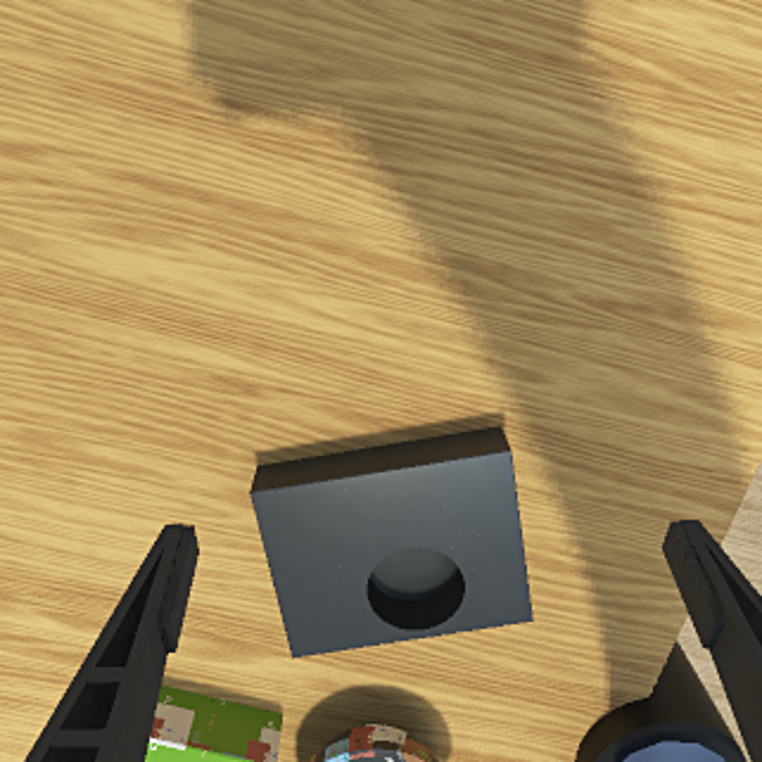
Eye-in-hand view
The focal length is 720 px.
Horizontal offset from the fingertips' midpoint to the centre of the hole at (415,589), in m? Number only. 0.150
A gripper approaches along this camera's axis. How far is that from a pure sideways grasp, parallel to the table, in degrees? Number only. 68
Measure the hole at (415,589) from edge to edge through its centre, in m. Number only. 0.047
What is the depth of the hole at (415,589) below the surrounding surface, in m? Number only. 0.022
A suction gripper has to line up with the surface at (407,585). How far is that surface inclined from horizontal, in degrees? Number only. 0
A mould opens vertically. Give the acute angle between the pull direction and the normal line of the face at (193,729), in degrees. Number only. 90
